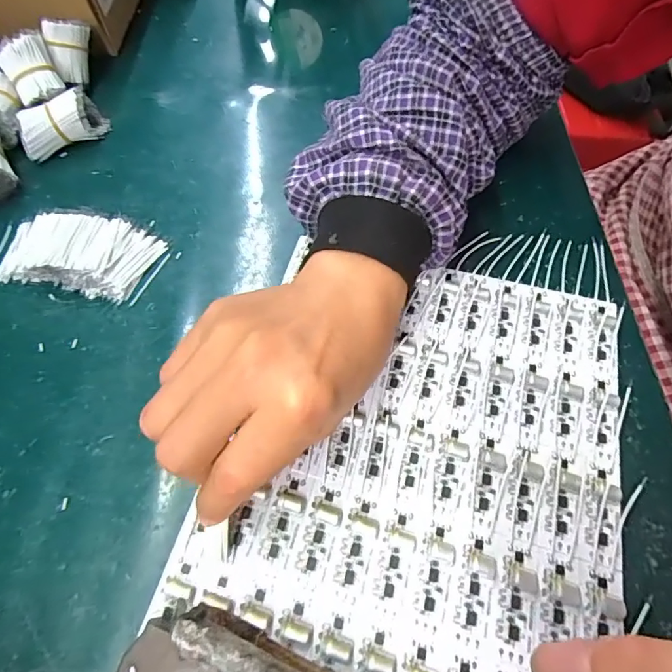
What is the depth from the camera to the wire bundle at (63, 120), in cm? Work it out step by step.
Edge pixels: (25, 154), (109, 120)
True size parallel to the image plane: about 6.7 cm
Apparent size = sqrt((109 - 25)^2 + (154 - 120)^2) = 91 px
Focal length: about 480 px
Depth = focal length * true size / apparent size = 480 * 6.7 / 91 = 35.3 cm
